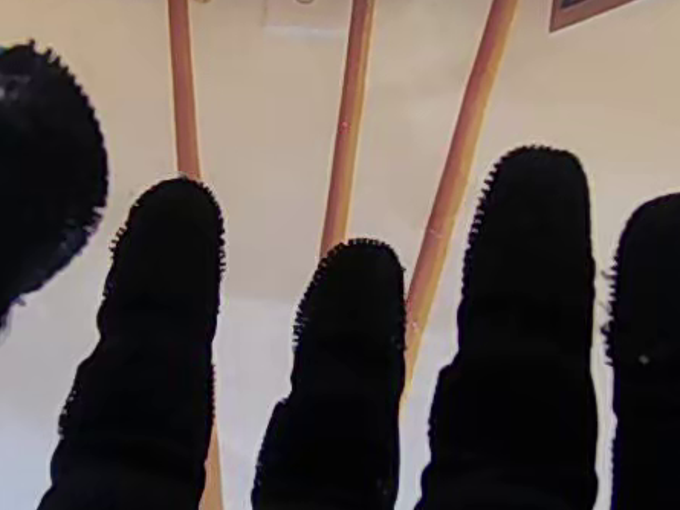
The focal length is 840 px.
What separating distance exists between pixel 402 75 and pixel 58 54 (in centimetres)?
19.2

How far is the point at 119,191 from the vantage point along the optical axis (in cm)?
44.1

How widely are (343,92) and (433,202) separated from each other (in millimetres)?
70

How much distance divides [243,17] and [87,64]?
0.09m

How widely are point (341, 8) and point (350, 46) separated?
2.0cm

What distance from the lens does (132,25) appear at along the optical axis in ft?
1.43

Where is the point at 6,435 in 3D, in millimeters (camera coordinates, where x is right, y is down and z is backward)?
(-189, 102, -461)

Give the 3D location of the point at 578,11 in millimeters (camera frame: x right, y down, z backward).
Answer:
(105, -110, -381)

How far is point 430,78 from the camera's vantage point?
1.316ft

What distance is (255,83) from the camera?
42.2 cm

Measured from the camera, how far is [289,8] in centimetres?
41.7

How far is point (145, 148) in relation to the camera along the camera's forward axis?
1.431 feet

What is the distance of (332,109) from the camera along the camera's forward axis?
413 millimetres

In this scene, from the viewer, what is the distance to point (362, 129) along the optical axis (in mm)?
409

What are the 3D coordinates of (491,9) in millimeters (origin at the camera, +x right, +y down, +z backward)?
(69, -114, -392)

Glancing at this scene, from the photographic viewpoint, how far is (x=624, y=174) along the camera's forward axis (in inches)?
14.97
